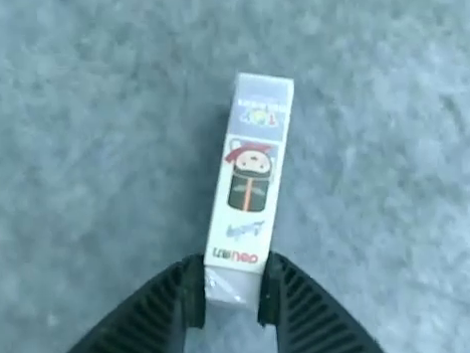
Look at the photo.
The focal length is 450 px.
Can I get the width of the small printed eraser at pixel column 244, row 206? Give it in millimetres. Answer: About 15 millimetres, judging by the image.
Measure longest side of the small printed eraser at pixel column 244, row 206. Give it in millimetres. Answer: That's around 58 millimetres.
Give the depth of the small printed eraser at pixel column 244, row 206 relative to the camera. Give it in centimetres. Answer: 11.3 centimetres, roughly.
